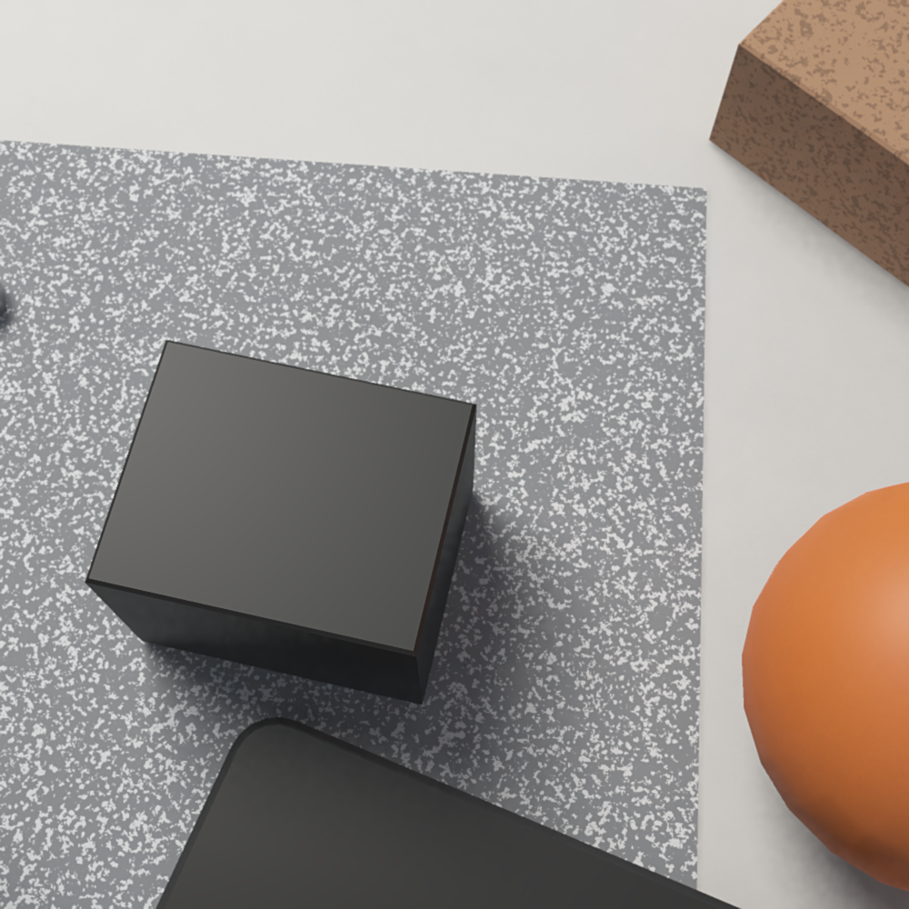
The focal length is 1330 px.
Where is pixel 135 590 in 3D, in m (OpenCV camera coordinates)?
(-0.061, 0.026, 0.257)

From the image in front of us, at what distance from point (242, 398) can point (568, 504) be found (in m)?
0.09

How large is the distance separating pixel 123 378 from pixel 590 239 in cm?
12.3

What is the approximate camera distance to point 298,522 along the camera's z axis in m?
0.26

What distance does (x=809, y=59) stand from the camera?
1.034 ft

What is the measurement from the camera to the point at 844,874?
0.949 feet

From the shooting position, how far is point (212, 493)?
264mm

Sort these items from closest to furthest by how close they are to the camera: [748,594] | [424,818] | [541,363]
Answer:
[424,818] → [748,594] → [541,363]

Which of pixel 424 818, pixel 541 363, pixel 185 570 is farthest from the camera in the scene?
pixel 541 363

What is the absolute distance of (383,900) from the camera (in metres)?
0.28

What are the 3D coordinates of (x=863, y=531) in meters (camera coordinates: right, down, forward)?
(0.077, 0.014, 0.251)

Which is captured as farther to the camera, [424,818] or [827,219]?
[827,219]

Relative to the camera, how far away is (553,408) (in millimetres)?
327

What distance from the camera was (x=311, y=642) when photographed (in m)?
0.26

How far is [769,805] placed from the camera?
0.29m

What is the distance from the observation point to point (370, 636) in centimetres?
25.4

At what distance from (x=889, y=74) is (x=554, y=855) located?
0.20 m

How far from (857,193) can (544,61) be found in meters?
0.09

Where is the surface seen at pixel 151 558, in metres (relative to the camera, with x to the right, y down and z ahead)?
(-0.059, 0.020, 0.259)

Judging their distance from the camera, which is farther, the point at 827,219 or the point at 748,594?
the point at 827,219

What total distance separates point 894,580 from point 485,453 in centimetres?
11.2

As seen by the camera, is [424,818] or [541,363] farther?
[541,363]

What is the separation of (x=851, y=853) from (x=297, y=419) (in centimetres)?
13.5
